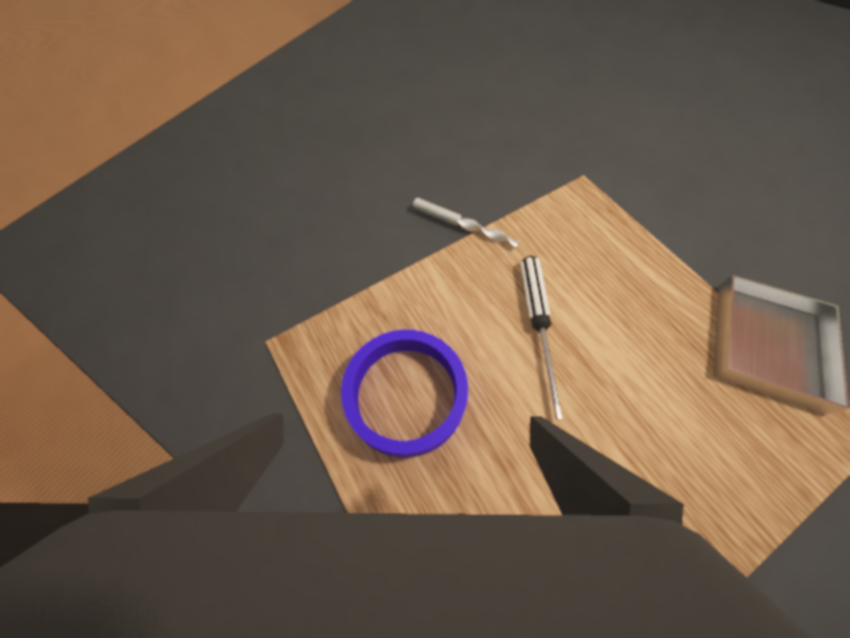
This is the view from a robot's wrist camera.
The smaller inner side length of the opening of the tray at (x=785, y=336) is 7.8 centimetres.
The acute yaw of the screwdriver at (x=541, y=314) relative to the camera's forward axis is 1 deg.
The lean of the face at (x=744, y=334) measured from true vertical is 90 deg.
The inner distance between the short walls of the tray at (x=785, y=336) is 8.8 centimetres.
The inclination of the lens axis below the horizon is 63 deg.
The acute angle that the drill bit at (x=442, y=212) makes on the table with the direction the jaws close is 28 deg.
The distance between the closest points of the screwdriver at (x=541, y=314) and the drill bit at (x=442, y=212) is 1.5 centimetres.
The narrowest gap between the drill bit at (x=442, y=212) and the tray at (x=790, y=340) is 18.2 centimetres.
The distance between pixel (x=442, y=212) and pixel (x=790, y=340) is 31.8 centimetres.
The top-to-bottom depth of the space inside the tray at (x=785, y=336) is 1.6 centimetres.
